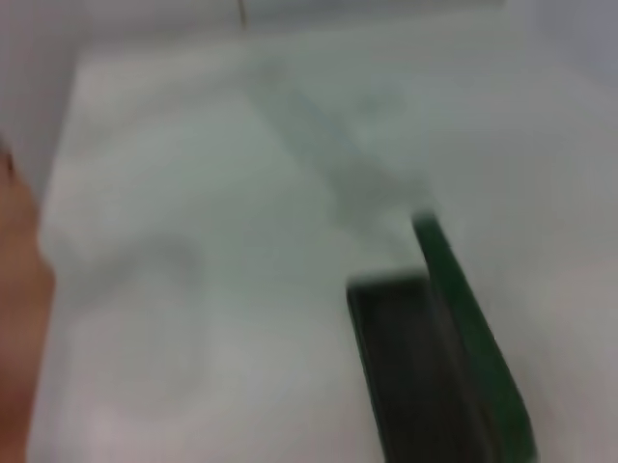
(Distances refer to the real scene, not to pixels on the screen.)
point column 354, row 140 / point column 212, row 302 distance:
24.1 cm
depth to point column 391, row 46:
73.7 cm
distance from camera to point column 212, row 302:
45.0 cm
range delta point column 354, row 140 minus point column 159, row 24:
-19.9 cm
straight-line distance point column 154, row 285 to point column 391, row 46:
44.8 cm
